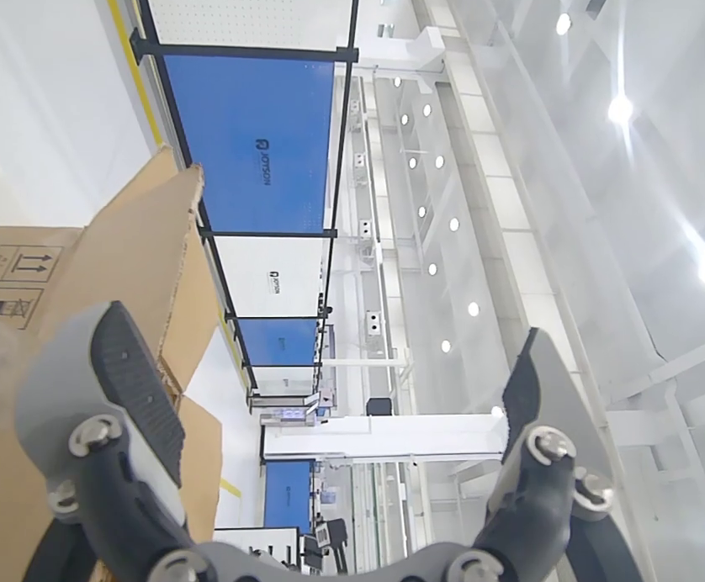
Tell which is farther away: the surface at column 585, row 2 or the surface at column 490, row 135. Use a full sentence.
Checking the surface at column 585, row 2 against the surface at column 490, row 135, the farther from the camera turns out to be the surface at column 490, row 135.

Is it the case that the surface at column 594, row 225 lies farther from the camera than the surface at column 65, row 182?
Yes.

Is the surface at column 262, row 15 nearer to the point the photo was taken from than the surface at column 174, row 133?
Yes.

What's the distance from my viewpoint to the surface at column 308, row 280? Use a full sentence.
The depth at the surface at column 308, row 280 is 3.96m.

